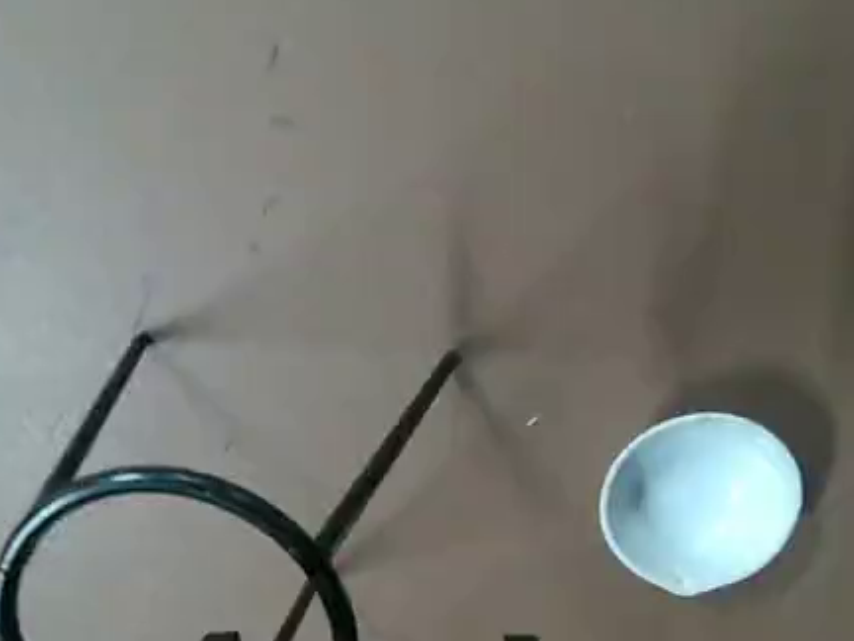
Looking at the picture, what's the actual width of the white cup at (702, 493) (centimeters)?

Somewhere near 6.5 cm.

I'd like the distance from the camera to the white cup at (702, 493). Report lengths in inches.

Approximately 10.5 in.

